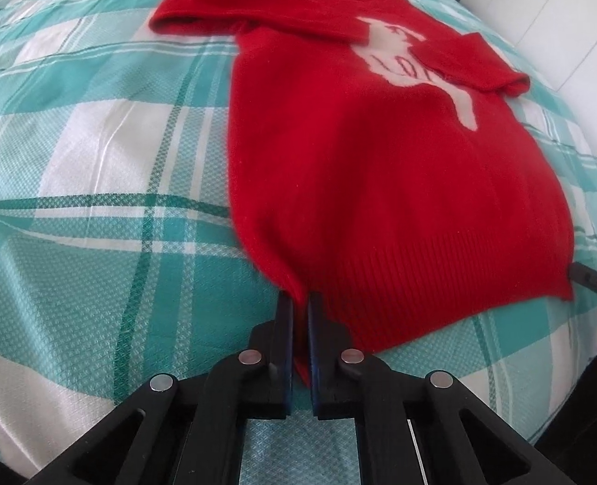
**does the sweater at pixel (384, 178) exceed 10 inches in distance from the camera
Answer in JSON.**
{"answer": false}

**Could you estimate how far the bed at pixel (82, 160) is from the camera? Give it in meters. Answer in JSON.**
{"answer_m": 0.124}

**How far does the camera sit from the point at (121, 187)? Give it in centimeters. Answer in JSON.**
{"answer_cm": 12.4}

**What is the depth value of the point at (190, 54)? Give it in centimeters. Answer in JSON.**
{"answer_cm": 18.9}

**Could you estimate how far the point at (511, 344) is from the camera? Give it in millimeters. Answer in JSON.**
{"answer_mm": 138}

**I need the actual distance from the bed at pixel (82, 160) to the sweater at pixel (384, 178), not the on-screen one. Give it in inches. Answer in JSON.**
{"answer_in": 6.6}

